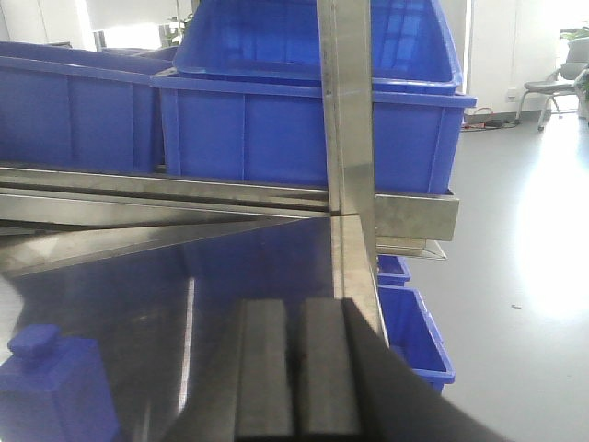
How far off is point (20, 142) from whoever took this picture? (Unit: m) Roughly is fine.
0.74 m
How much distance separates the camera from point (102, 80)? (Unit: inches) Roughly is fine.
28 in
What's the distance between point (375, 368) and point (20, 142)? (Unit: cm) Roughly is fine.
81 cm
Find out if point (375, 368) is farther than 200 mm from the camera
no
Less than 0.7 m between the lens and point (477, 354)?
no
